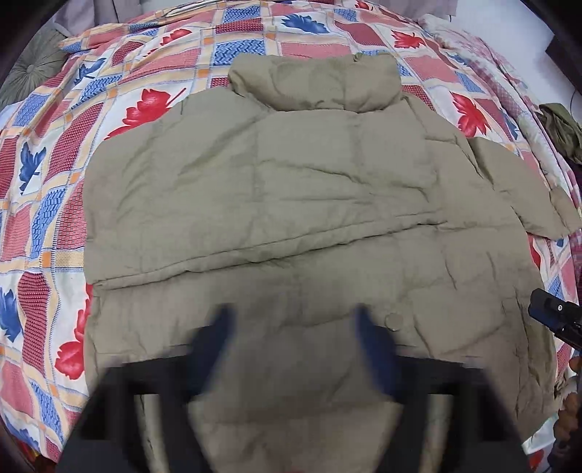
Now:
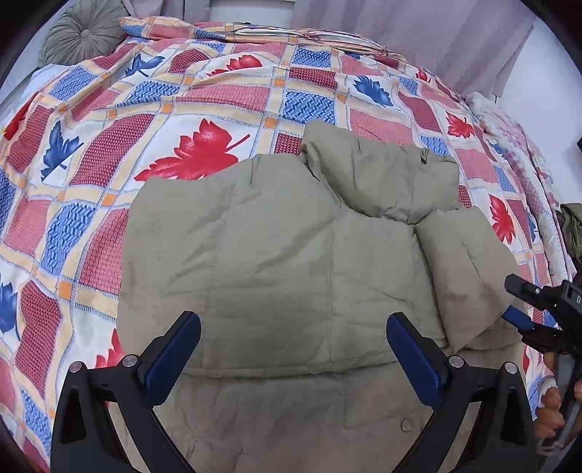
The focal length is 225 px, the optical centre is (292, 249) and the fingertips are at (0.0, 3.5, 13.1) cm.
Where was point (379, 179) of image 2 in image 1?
[304, 82]
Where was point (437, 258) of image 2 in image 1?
[380, 131]
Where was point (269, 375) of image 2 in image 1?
[207, 266]
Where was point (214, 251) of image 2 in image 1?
[146, 171]
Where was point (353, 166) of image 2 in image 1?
[271, 76]
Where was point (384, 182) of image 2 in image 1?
[309, 82]
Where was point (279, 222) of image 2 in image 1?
[201, 133]
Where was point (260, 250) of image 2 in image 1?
[183, 158]
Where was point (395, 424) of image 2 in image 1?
[377, 321]
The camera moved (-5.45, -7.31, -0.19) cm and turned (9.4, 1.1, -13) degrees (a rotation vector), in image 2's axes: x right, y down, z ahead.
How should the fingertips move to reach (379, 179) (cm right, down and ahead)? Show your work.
Match in image 1: (304, 82)
Lens distortion: large, but it mostly cancels out here
Without the rotation = (304, 82) rotated by (-9.4, -1.1, 13) degrees = (328, 139)
Parallax in x = 328 - 379 = -51 px
Pixels from centre = 328 - 292 = 36 px
Depth = (focal length * move right - pixels from centre * move ahead) / parallax = (225 * (-5.45) - 36 * (-0.19)) / (-51) = (-1226.25 - (-6.84)) / (-51) = -1219.41 / (-51) = 23.9 cm
Right of the camera ≈ 10.1 cm
Down from the camera ≈ -8.0 cm
Offset = (right, down, depth) - fingertips = (10.1, -8.0, 23.9) - (0.0, 3.5, 13.1) = (10.1, -11.5, 10.8) cm
Between the fingers? no
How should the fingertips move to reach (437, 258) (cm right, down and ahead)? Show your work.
Match in image 1: (380, 131)
Lens distortion: too large to triangulate
Depth ≈ 21.0 cm
Right of the camera ≈ 15.9 cm
Down from the camera ≈ 1.1 cm
Offset = (right, down, depth) - fingertips = (15.9, 1.1, 21.0) - (0.0, 3.5, 13.1) = (15.9, -2.4, 7.9) cm
Between the fingers? no
